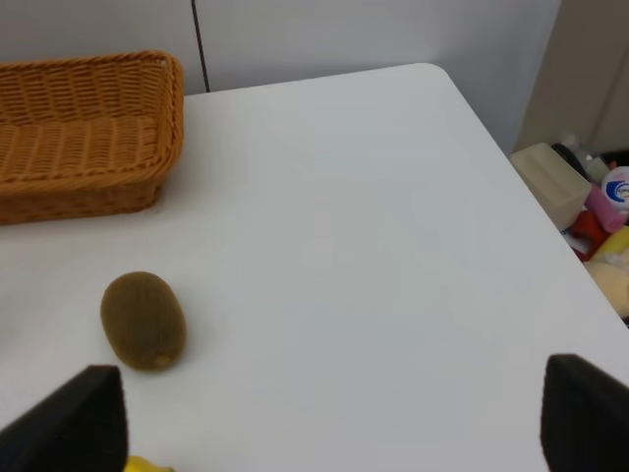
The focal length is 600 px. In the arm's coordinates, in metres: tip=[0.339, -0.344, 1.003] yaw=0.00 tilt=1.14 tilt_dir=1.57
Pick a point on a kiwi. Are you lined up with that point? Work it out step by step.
Kiwi: pixel (143, 321)
Where the gripper would land, going straight down: below the image
Error right in the image: about -0.105 m
Error up in the image: about 0.170 m
Image right, in the arm's axes = (cos(yaw), sin(yaw)) = (cos(0.00), sin(0.00)) = (1.000, 0.000)
Image up, in the arm's axes = (-sin(yaw), cos(yaw)) = (0.000, 1.000)
Move = error right * image right + error up * image up = -0.105 * (1.000, 0.000) + 0.170 * (0.000, 1.000) = (-0.105, 0.170) m
New position = tip + move = (0.339, -0.344) + (-0.105, 0.170) = (0.234, -0.174) m
Distance to move = sqrt((-0.105)^2 + 0.170^2) = 0.200 m
Lined up (within 0.02 m)? 0.200 >= 0.02, so no
